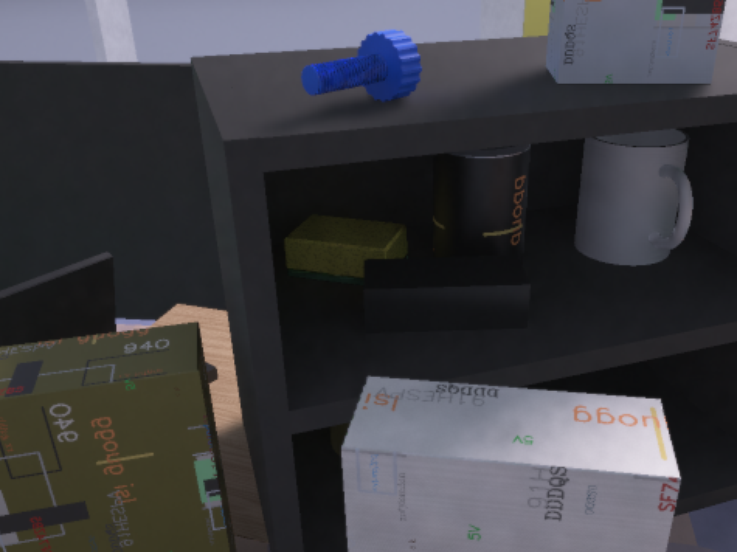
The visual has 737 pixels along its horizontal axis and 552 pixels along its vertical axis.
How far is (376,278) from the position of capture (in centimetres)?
51.2

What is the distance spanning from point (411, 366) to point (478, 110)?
6.65 inches

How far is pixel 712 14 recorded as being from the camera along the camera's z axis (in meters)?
0.43

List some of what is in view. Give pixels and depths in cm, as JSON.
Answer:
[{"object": "box", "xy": [505, 526], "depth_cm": 35.4}, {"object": "sponge", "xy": [342, 247], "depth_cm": 57.0}, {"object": "mug", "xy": [633, 197], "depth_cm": 57.1}, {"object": "bolt", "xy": [376, 67], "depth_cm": 41.0}]

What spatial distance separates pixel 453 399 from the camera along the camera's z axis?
0.38m

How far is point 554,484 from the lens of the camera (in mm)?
337

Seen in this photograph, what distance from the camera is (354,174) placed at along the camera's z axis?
0.65 meters

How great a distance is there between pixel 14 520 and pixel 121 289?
0.84 metres

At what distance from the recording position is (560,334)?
501mm

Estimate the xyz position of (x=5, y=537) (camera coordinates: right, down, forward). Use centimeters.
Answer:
(-21.8, 15.7, 44.8)

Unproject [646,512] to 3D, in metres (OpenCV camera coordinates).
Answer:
(0.131, 0.112, 0.333)

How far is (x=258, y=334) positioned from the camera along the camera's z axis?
40.7 centimetres

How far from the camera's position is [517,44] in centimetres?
61.0
